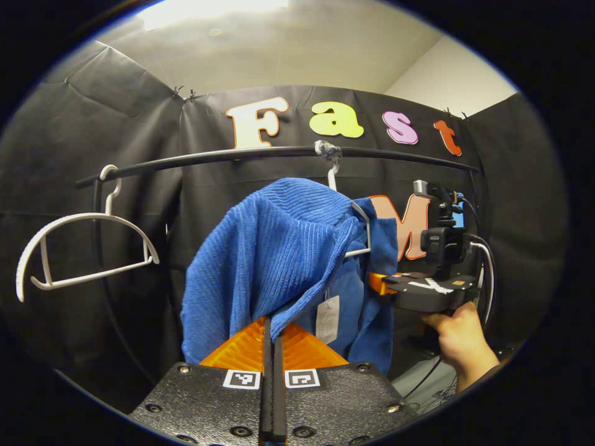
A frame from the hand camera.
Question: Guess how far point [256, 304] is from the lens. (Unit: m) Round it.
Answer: 0.13 metres.

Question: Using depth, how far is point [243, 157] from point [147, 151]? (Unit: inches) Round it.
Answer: 20 inches.

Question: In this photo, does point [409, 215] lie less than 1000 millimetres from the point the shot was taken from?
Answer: Yes.

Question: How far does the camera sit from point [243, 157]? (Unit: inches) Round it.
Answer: 10 inches.

